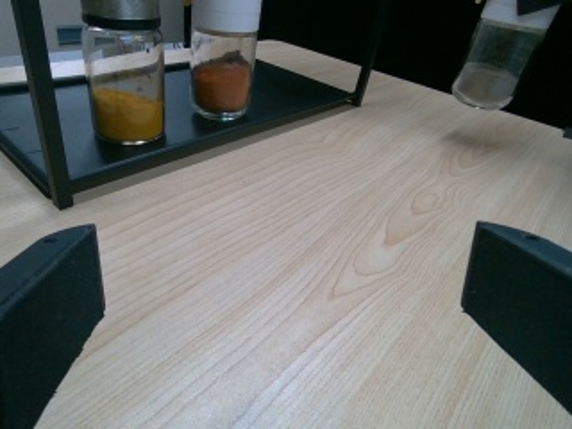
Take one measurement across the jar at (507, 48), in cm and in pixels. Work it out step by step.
Real size ≈ 6.0 cm
Edge pixels: (474, 30), (528, 60)
Size in the image = √((528 − 474)² + (60 − 30)²) = 62 px
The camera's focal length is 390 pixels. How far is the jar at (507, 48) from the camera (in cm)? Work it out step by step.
Distance from the camera = focal length × real size ÷ size in the image = 390 × 6.0 ÷ 62 = 37.7 cm
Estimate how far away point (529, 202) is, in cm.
35.6
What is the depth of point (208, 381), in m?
0.181
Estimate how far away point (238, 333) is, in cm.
20.5
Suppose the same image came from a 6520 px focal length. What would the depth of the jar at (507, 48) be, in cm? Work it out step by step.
Distance from the camera = focal length × real size ÷ size in the image = 6520 × 6.0 ÷ 62 = 631.0 cm
